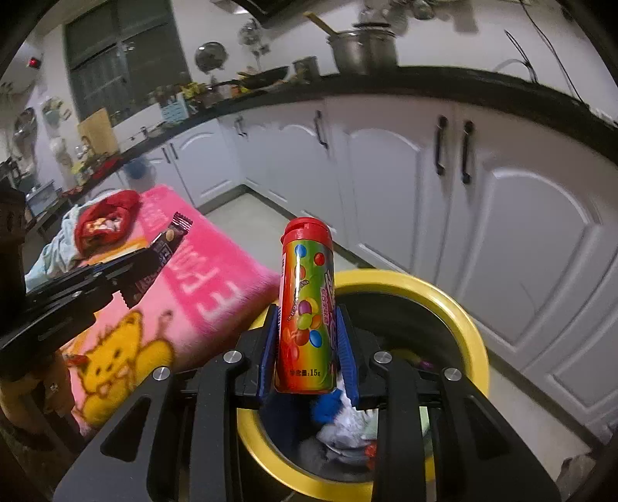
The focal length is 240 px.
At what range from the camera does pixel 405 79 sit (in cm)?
33.5

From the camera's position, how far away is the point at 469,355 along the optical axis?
187 mm

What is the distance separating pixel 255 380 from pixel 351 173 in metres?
0.689

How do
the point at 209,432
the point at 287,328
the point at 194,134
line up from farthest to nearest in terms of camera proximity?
the point at 194,134
the point at 287,328
the point at 209,432

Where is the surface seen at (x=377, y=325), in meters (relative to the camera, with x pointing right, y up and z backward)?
(0.104, -0.108, -0.332)

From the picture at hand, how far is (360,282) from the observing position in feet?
0.975

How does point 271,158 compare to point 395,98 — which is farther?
point 271,158

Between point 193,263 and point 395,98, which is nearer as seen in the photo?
point 193,263

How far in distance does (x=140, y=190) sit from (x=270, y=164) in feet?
3.265

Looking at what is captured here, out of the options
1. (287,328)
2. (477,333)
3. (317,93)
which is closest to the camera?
(287,328)

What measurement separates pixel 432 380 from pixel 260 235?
1.352m

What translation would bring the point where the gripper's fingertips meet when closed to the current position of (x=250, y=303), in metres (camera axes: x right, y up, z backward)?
(-0.068, -0.023, -0.144)

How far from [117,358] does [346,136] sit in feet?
2.292

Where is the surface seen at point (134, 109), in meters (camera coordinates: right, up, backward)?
(-1.530, 1.278, -1.392)

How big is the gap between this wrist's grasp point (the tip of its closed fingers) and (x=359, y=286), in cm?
18.3

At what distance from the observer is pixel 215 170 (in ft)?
5.291

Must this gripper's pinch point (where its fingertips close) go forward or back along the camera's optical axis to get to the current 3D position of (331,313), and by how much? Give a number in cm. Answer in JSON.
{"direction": "back", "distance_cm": 2.0}

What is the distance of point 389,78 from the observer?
36.0cm

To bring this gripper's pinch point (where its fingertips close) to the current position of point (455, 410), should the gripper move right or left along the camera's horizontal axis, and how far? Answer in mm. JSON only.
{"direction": "right", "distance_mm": 43}

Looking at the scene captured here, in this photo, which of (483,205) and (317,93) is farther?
(317,93)

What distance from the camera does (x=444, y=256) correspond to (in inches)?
20.76

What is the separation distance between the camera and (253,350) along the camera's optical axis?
3.27 inches

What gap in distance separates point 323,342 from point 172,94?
2.360m

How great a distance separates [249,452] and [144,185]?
1.725 m

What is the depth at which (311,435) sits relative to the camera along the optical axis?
341 mm

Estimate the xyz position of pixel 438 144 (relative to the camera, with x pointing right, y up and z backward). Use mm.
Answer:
(251, 208, -368)

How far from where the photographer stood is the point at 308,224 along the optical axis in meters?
0.128
